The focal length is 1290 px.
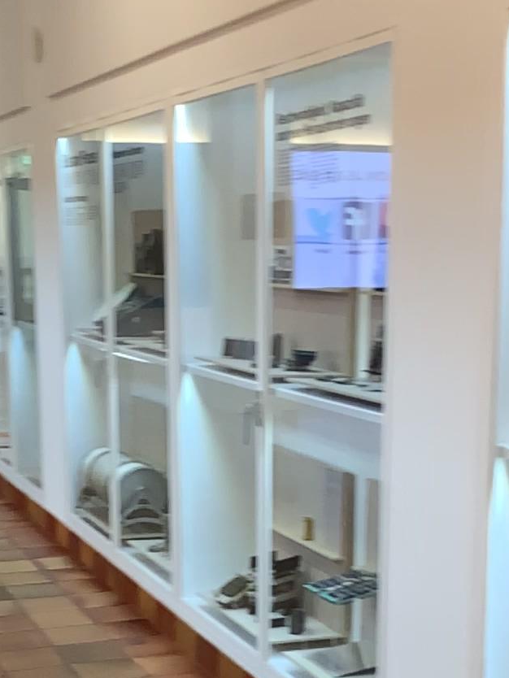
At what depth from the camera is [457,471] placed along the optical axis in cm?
319

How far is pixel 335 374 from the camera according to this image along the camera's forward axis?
450 cm

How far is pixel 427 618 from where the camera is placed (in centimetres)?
330

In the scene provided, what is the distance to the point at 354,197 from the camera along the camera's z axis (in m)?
4.60

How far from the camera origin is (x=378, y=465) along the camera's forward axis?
3462 mm

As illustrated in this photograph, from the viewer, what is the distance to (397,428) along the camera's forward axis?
338 centimetres
